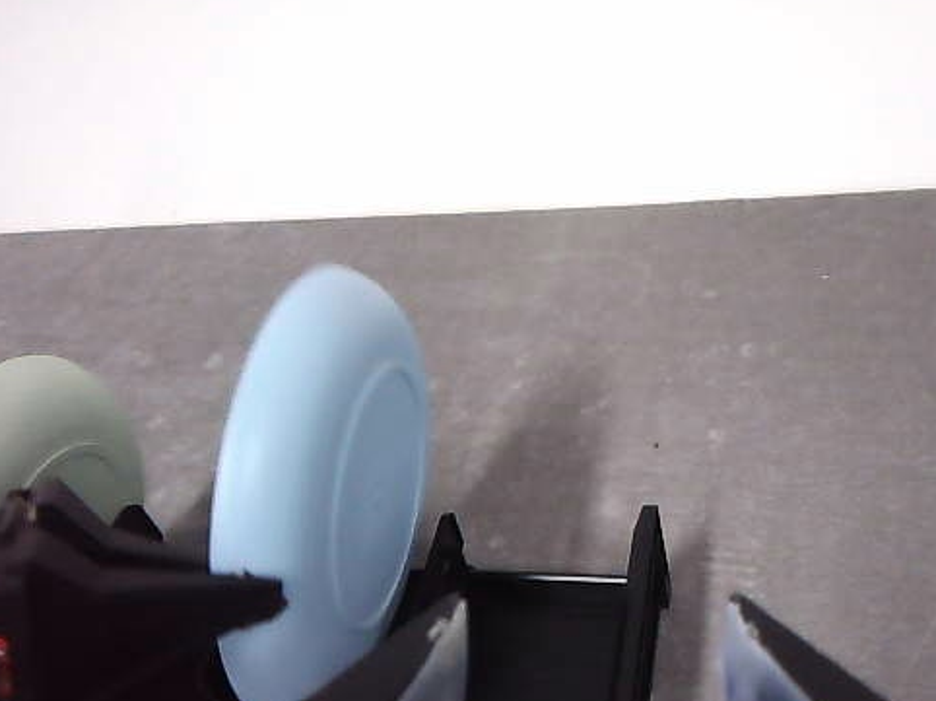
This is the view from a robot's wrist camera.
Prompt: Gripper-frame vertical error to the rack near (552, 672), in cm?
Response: The up/down move of the end effector in its own frame that lines it up with the rack near (552, 672) is 20.9 cm down.

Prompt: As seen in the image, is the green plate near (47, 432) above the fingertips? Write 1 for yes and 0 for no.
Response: 1.

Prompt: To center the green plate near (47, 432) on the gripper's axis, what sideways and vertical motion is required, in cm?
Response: The sideways and vertical offset from the gripper's axis to the green plate near (47, 432) is 25.8 cm to the left and 7.1 cm down.

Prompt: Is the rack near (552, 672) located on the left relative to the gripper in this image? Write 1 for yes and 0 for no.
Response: 1

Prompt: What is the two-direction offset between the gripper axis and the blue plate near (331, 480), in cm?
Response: The sideways and vertical offset from the gripper's axis to the blue plate near (331, 480) is 10.0 cm to the left and 6.0 cm down.

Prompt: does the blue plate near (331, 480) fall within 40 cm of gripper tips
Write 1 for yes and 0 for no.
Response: 1

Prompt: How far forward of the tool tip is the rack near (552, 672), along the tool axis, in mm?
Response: 277 mm ahead.

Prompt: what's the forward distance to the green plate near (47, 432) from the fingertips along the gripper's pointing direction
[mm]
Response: 275 mm or so.

